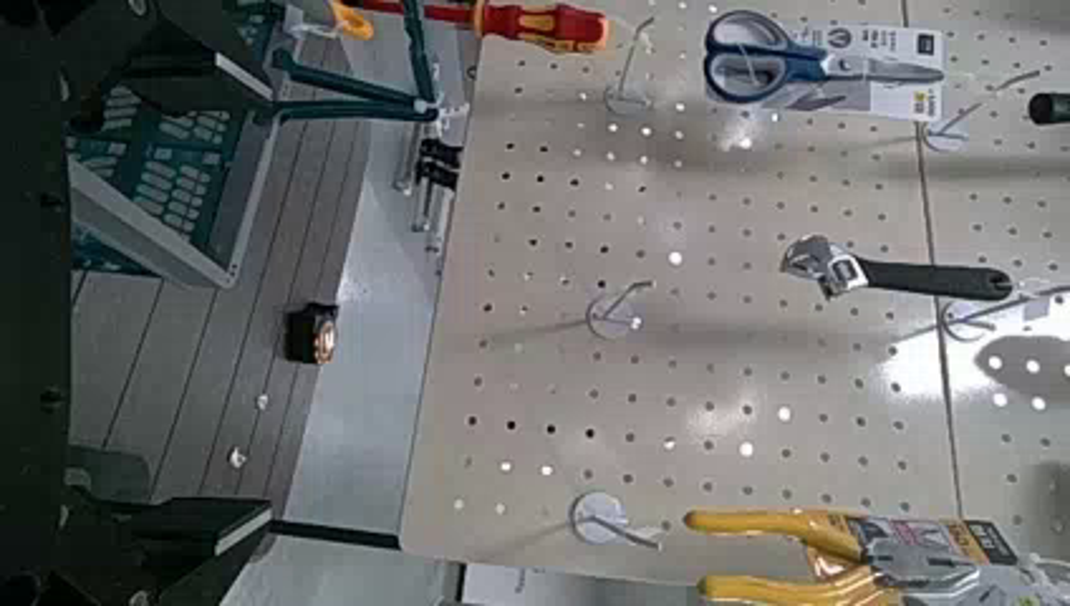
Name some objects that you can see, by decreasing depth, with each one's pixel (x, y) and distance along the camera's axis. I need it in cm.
small black object: [311, 332]; 78.0 cm
metal pegboard hook: [619, 99]; 47.9 cm
metal pegboard hook: [950, 135]; 47.9 cm
white pegboard: [998, 200]; 46.2 cm
metal pegboard hook: [965, 321]; 42.9 cm
metal pegboard hook: [609, 316]; 42.1 cm
white pegboard: [622, 347]; 41.6 cm
blue scissors: [748, 59]; 39.5 cm
metal pegboard hook: [599, 518]; 36.9 cm
teal plastic crate: [172, 167]; 35.5 cm
small black object: [967, 284]; 34.5 cm
yellow-handled pliers: [884, 571]; 28.8 cm

